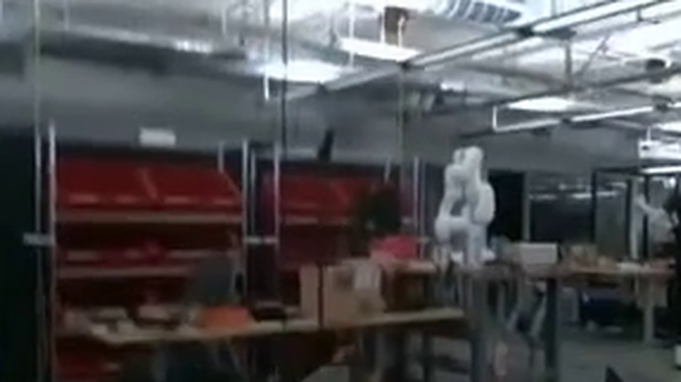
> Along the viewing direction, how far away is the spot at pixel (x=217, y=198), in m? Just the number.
4.344
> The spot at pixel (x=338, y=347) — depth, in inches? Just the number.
136.9
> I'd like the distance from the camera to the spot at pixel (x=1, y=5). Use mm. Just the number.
4694
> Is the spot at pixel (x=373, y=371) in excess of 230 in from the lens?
no
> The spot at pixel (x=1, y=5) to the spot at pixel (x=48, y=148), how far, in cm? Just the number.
115.3
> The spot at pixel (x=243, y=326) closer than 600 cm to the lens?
yes
